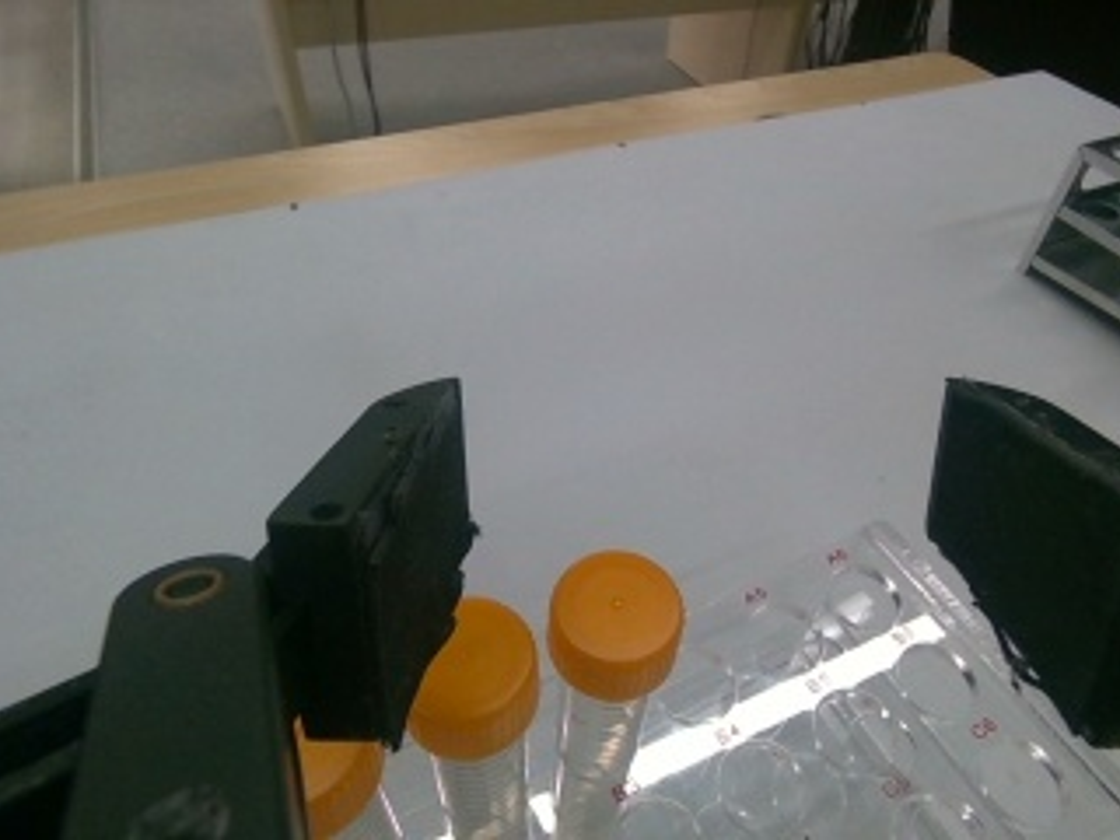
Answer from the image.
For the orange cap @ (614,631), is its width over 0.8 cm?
Yes.
